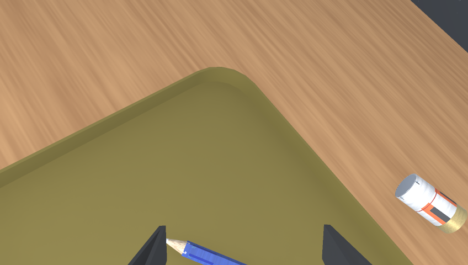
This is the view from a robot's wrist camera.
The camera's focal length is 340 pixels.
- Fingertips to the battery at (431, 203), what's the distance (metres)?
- 0.209 meters in a straight line.
